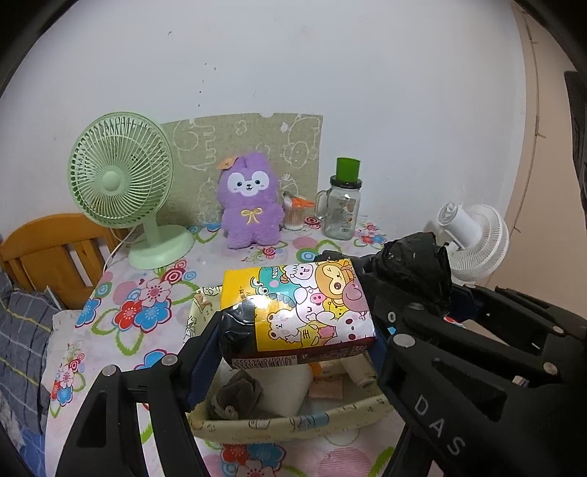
Who is nearer to the camera, the surface at (317, 64) or the surface at (466, 135)?
(A) the surface at (466, 135)
(B) the surface at (317, 64)
Answer: B
Who is nearer to the camera, the surface at (335, 370) or the surface at (411, 275)?
(A) the surface at (335, 370)
(B) the surface at (411, 275)
Answer: B
Who is nearer to the camera, the surface at (248, 244) or the surface at (281, 187)?
(A) the surface at (248, 244)
(B) the surface at (281, 187)
Answer: A
What's the camera depth reading for the surface at (259, 210)?
(A) 675 mm
(B) 1427 mm
(C) 981 mm
(D) 464 mm
Answer: D
Based on this photo, what's the distance between the surface at (248, 244) and the surface at (335, 370)?
(A) 541 mm
(B) 338 mm
Answer: B
The surface at (411, 275) to the surface at (281, 187), how far?
(A) 1027 mm
(B) 526 mm
(C) 2003 mm
Answer: B
